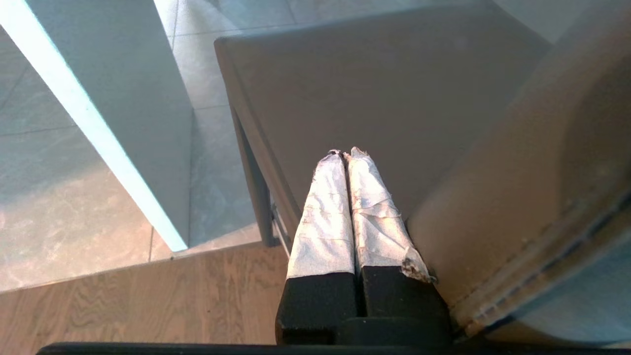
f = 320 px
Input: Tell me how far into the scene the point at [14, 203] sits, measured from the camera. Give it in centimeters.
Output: It's 95.8 centimeters away.
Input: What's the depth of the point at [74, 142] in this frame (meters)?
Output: I'd say 1.132 meters.
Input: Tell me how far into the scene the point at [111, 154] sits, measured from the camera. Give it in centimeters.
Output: About 58.3 centimeters.
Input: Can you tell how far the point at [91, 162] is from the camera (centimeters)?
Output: Around 106.9 centimeters.
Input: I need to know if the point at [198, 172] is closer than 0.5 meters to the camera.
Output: no
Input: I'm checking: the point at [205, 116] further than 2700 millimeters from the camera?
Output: no
